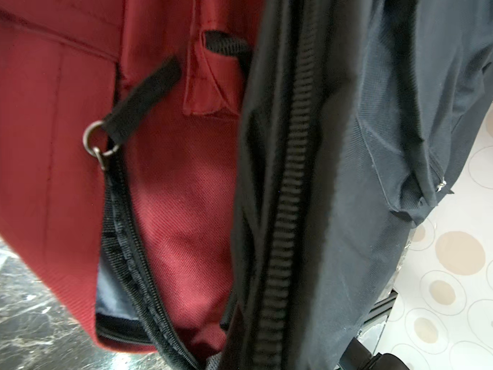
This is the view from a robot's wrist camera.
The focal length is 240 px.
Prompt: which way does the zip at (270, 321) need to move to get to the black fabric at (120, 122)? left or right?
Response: left

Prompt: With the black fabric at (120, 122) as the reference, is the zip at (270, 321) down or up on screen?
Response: down

